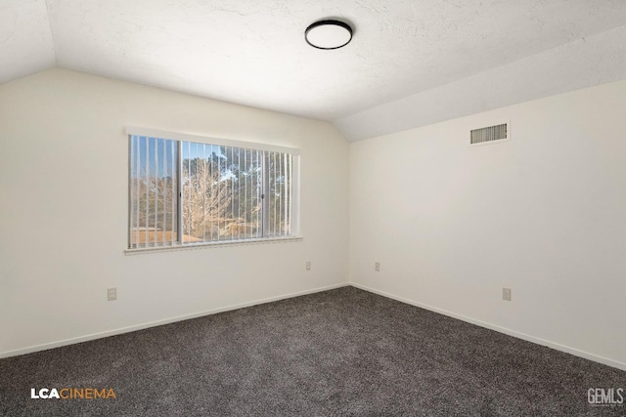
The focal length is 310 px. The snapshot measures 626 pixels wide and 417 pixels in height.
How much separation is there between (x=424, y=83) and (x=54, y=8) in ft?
9.46

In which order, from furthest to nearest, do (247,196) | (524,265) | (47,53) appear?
(247,196) → (524,265) → (47,53)

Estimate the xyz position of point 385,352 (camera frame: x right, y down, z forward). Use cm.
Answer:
(61, 120, 259)

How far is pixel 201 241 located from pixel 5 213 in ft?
5.28

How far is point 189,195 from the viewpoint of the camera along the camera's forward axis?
3.36m

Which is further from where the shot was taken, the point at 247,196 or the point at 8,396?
the point at 247,196

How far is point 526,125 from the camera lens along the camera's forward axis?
9.36 ft

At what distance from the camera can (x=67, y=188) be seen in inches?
106

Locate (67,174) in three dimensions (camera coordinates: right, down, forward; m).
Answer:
(-2.14, -0.30, 2.70)

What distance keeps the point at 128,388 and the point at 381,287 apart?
308cm

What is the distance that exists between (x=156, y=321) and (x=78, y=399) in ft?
3.96

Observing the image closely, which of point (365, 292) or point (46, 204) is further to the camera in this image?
point (365, 292)

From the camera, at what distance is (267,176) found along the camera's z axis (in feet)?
13.1

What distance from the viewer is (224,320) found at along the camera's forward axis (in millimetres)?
3279

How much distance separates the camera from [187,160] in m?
3.35

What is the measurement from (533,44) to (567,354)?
2.46m

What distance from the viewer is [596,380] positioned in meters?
2.17

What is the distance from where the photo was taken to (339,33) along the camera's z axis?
6.79ft

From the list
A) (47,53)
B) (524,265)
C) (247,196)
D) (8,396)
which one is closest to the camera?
(8,396)

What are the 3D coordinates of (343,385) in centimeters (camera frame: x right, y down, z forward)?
(21, 121, 212)

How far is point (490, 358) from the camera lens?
247cm

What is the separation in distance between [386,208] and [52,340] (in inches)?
148

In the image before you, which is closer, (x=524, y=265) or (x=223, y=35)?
(x=223, y=35)
